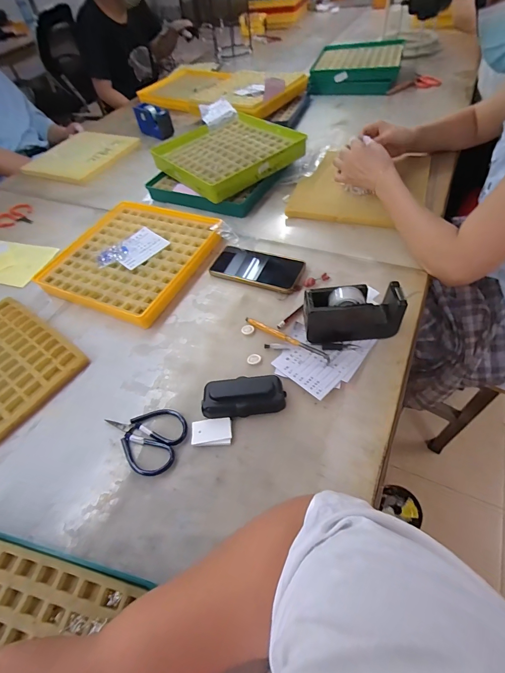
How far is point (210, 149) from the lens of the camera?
2.620 ft

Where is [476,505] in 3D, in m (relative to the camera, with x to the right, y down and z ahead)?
(0.700, 0.528, 1.034)

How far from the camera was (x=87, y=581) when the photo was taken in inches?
13.01

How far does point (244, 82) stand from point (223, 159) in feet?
1.511

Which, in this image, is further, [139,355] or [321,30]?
[321,30]

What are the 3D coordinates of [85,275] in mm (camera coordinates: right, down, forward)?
(-313, -115, 621)

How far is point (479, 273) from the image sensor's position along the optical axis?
495mm

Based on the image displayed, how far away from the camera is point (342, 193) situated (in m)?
0.666

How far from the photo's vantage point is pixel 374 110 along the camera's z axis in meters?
0.975

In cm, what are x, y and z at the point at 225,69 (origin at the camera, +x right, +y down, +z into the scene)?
(-11.5, -112.1, 138.7)

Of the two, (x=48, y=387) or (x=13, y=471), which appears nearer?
(x=13, y=471)

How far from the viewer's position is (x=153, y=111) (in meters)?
0.970

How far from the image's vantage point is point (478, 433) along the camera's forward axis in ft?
3.673

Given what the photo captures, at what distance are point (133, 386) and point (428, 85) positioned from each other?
123.1 cm

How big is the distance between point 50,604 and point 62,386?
271 mm

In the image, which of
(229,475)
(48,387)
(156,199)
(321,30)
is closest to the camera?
(229,475)

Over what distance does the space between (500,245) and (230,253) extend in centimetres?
42.3

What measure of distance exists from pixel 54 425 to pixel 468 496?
1200mm

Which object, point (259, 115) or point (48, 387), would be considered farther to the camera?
point (259, 115)

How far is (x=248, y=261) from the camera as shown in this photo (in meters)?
0.611

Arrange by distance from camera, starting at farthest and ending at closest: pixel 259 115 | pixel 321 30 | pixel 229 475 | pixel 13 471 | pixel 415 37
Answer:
pixel 321 30 → pixel 415 37 → pixel 259 115 → pixel 13 471 → pixel 229 475

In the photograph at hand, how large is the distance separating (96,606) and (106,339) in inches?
13.85

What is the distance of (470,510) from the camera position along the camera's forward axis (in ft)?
3.393
